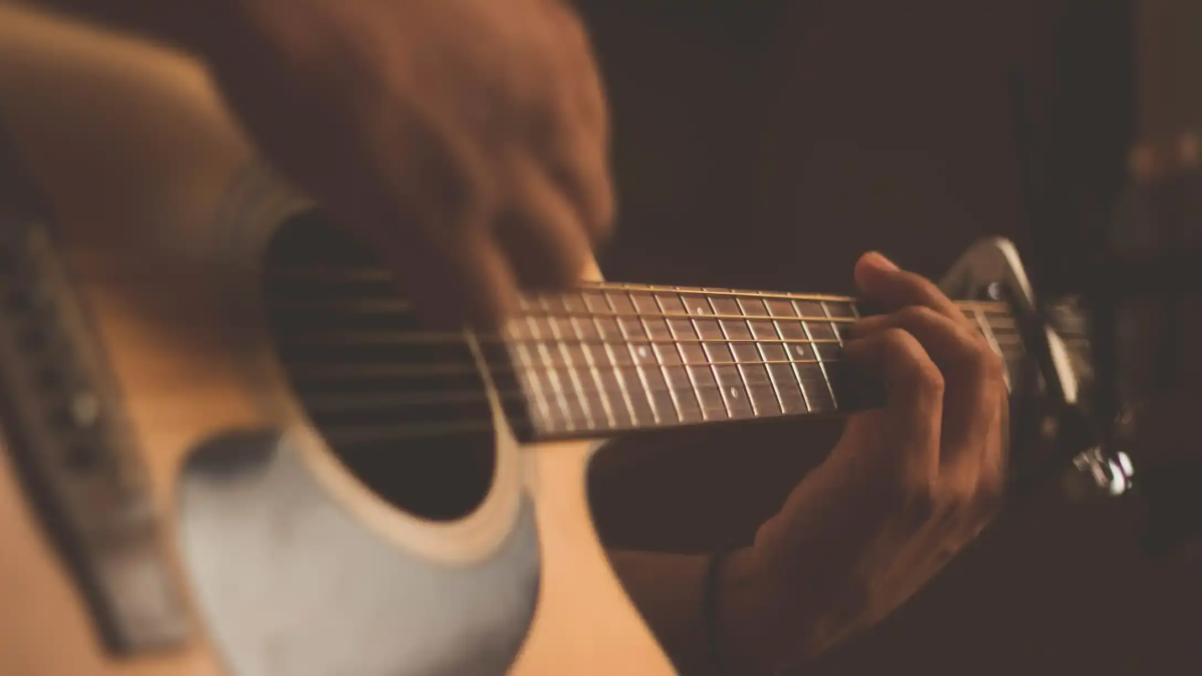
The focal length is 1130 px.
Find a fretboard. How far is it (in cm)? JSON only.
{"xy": [686, 356], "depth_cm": 44.6}
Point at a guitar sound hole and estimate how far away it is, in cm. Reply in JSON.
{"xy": [378, 374], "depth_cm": 35.8}
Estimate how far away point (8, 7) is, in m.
0.294
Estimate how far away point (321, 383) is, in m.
0.345
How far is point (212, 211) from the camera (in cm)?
31.7
